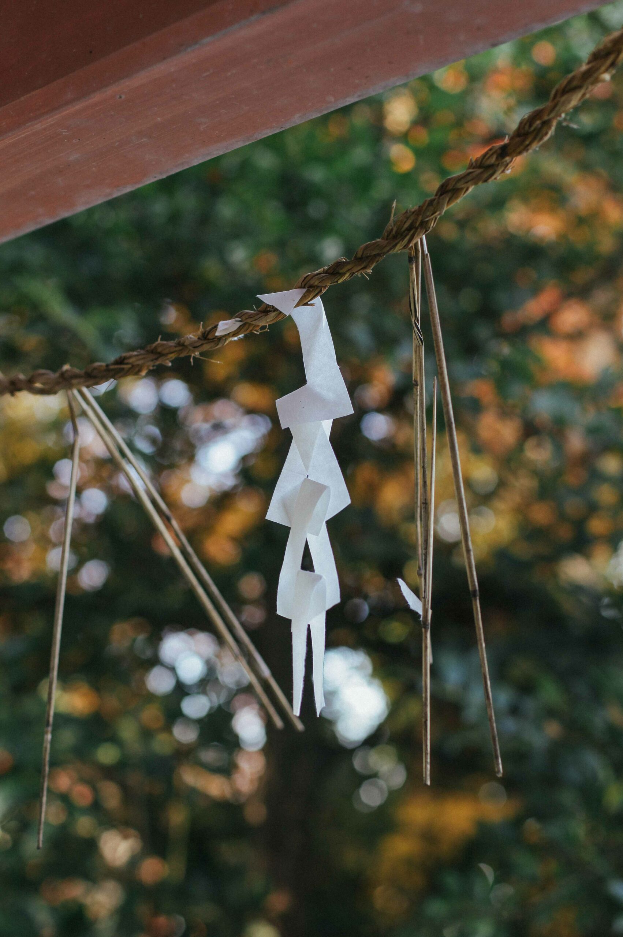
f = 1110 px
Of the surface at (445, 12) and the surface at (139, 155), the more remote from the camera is the surface at (139, 155).
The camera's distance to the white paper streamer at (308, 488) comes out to 748 millimetres.
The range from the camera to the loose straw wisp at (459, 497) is 695 millimetres.
